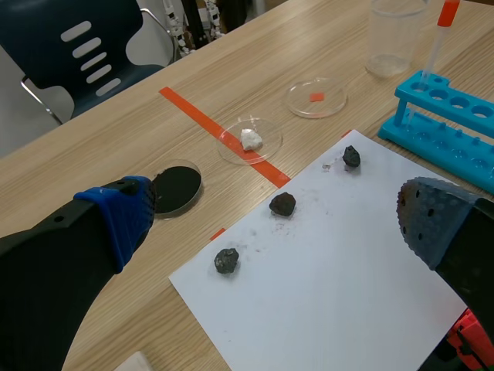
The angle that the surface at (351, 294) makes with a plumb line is 90°.
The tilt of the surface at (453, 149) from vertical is 87°.
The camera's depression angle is 50°.
